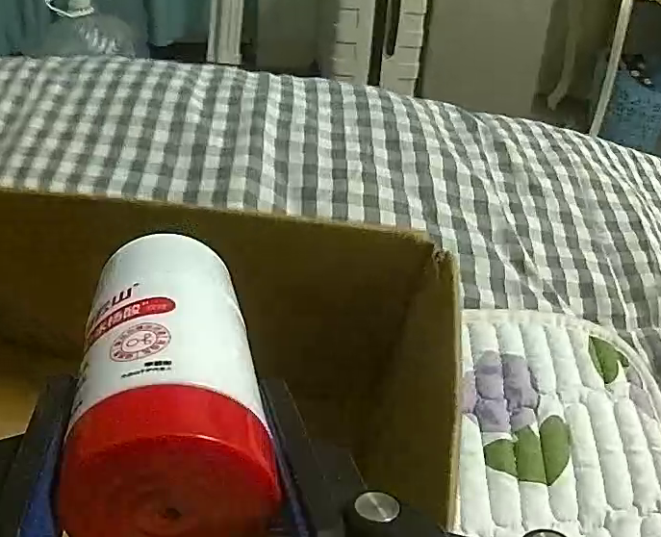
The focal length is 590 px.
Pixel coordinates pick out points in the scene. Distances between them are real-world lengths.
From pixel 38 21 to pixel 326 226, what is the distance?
2.004m

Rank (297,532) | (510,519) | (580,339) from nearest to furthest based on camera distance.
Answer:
1. (297,532)
2. (510,519)
3. (580,339)

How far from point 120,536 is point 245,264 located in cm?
10.9

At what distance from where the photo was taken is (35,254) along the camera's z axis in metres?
0.188

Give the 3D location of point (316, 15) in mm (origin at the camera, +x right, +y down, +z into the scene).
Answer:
(-16, -840, 1876)

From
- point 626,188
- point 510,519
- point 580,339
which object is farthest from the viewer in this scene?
point 626,188

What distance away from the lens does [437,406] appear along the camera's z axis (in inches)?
5.93

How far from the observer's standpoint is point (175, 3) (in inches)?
72.12

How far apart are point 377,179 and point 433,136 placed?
0.066m

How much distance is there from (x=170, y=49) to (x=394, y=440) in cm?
199.3

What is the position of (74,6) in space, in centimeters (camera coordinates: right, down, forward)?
(-61.7, -66.9, 129.1)

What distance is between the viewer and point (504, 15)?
1.603 metres

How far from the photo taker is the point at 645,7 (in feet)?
5.439

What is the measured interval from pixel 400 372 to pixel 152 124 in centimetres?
26.3

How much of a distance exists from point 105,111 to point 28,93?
0.224 ft

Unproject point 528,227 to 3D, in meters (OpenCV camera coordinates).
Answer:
(0.121, -0.023, 0.344)

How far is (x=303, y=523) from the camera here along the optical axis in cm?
8.0

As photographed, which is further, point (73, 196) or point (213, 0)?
point (213, 0)

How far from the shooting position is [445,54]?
1.675m

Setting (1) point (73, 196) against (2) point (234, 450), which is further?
(1) point (73, 196)

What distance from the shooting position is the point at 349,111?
40.2 centimetres

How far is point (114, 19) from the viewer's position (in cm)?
138.9

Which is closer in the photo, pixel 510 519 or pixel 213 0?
pixel 510 519
